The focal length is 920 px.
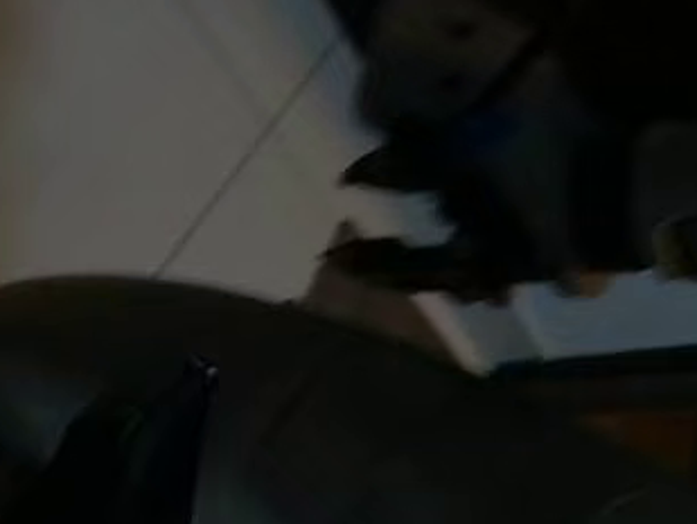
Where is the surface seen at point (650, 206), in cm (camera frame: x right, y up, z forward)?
(11.0, 2.0, 32.7)

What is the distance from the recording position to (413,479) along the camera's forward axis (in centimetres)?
26.6

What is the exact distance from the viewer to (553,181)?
13.43 inches

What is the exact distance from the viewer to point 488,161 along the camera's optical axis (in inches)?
12.94

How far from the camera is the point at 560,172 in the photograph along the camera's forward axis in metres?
0.340

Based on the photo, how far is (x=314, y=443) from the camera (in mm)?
284

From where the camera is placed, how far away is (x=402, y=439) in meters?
0.276

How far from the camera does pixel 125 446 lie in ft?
0.289

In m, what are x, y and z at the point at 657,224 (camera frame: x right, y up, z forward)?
(0.112, 0.014, 0.325)

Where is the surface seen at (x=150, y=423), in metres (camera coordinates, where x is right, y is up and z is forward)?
(-0.019, -0.016, 0.091)

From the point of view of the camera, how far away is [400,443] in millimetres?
275

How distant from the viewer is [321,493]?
0.274 meters
